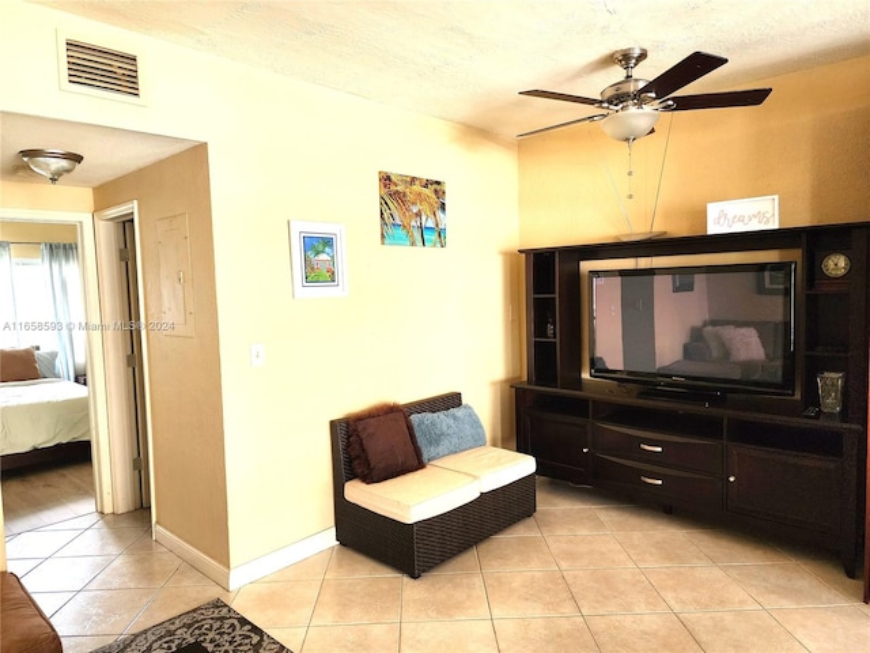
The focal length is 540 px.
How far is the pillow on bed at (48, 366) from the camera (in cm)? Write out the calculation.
Endpoints: (47, 350), (47, 378)
Real size ≈ 32.5 cm
Size in the image = 378 − 350 = 28 px
Depth = focal length × real size ÷ size in the image = 540 × 32.5 ÷ 28 = 626.8 cm
